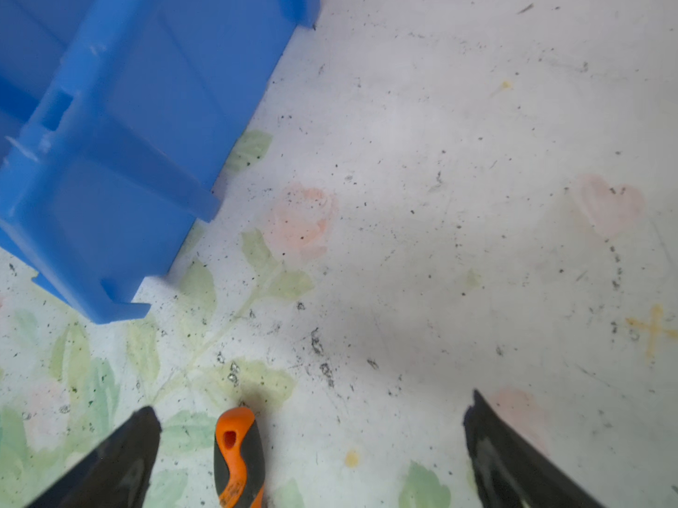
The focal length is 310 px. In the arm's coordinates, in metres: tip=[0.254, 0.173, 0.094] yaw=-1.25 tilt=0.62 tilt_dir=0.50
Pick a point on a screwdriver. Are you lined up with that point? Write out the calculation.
Screwdriver: pixel (238, 471)
Going straight down, the gripper lands at: (328, 358)
Error right in the picture ≈ -0.043 m
Error up in the picture ≈ -0.047 m
Picture right, in the arm's axes = (cos(yaw), sin(yaw)) = (cos(-1.25), sin(-1.25)) = (0.315, -0.949)
Picture up, in the arm's axes = (-sin(yaw), cos(yaw)) = (0.949, 0.315)
Move = error right × picture right + error up × picture up = -0.043 × (0.315, -0.949) + (-0.047) × (0.949, 0.315) = (-0.058, 0.026) m
Target = tip + move = (0.254, 0.173) + (-0.058, 0.026) = (0.196, 0.199) m
Length of the move = √((-0.058)² + 0.026²) = 0.064 m
Lined up (within 0.02 m)? 0.064 ≥ 0.02, so no
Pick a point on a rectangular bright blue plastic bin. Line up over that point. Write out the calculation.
Rectangular bright blue plastic bin: pixel (74, 73)
Going straight down, the gripper lands at: (328, 358)
Error right in the picture ≈ -0.060 m
Error up in the picture ≈ 0.092 m
Picture right, in the arm's axes = (cos(yaw), sin(yaw)) = (cos(-1.25), sin(-1.25)) = (0.315, -0.949)
Picture up, in the arm's axes = (-sin(yaw), cos(yaw)) = (0.949, 0.315)
Move = error right × picture right + error up × picture up = -0.060 × (0.315, -0.949) + 0.092 × (0.949, 0.315) = (0.068, 0.086) m
Target = tip + move = (0.254, 0.173) + (0.068, 0.086) = (0.322, 0.259) m
Length of the move = √(0.068² + 0.086²) = 0.110 m
Lined up already (within 0.02 m)? 0.110 ≥ 0.02, so no
